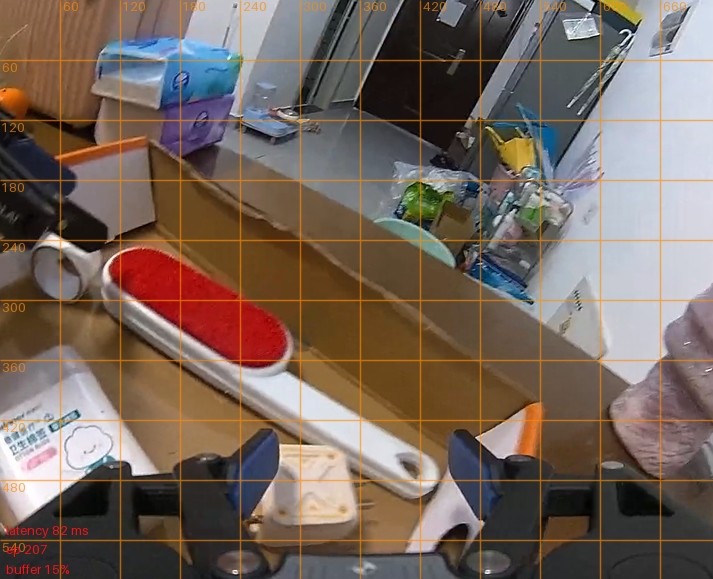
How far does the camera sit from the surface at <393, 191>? ~2.526 m
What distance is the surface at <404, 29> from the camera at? ~3.893 m
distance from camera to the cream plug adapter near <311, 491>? ~0.165 m
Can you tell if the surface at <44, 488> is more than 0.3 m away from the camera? no
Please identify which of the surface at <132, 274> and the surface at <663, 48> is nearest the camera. the surface at <132, 274>
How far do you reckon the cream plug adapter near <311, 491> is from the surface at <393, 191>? ~2.469 m
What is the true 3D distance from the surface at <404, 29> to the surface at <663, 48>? ~3.172 m
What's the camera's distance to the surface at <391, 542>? ~0.189 m
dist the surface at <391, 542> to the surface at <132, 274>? ~0.209 m
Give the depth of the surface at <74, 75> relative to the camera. ~0.348 m
